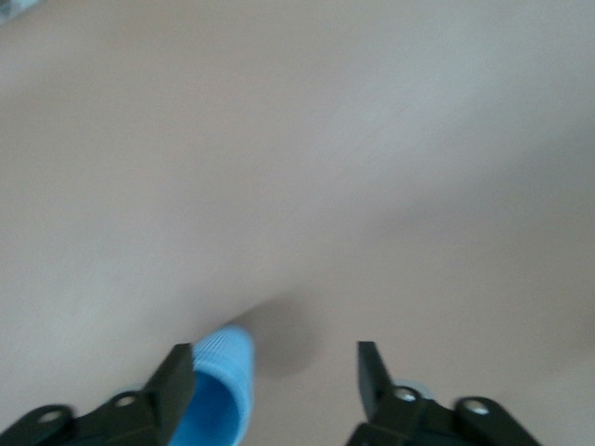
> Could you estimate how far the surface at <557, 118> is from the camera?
38.3 cm
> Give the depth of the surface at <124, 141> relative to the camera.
39.3 cm
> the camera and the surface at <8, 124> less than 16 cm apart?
No
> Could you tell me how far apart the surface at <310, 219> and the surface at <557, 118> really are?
28.7 cm
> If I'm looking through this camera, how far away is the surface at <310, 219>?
39.5 cm
